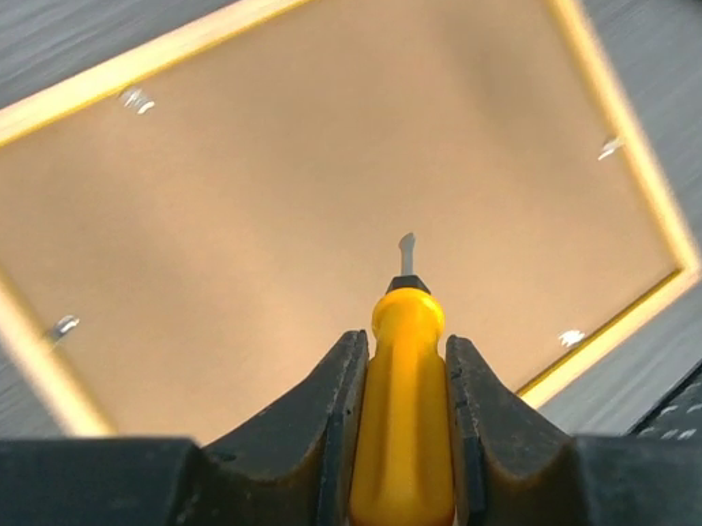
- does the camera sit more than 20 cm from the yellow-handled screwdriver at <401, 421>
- No.
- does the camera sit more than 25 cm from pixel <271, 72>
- Yes.
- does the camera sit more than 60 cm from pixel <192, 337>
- No.
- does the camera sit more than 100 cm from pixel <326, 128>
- No.
